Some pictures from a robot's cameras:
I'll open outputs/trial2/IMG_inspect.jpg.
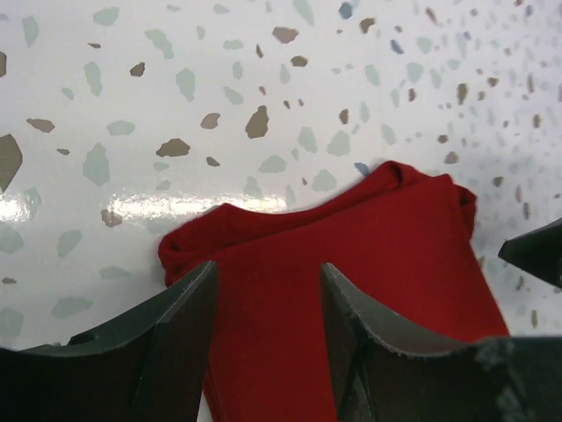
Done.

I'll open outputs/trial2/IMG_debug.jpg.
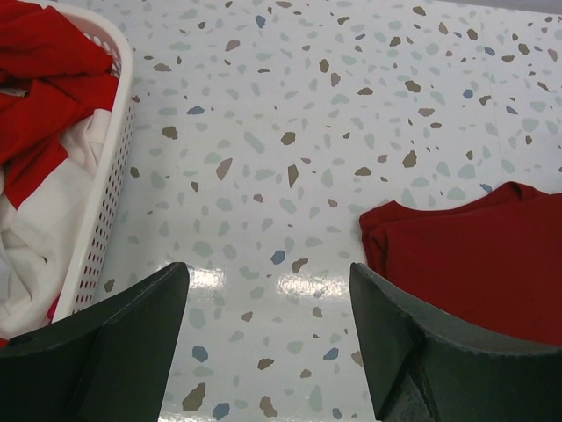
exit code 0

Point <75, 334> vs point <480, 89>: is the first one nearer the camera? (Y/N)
Y
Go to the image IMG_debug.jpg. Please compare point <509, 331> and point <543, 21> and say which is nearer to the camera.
Point <509, 331>
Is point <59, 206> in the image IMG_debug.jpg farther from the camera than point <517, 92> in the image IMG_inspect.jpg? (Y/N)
N
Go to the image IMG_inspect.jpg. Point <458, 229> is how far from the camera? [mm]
280 mm
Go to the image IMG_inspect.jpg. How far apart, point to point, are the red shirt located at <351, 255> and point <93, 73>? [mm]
190 mm
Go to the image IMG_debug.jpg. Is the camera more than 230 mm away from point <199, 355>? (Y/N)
Y
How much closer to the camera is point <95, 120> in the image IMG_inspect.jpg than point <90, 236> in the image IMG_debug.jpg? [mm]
71 mm
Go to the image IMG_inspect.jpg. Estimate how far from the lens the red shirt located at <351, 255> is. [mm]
238 mm
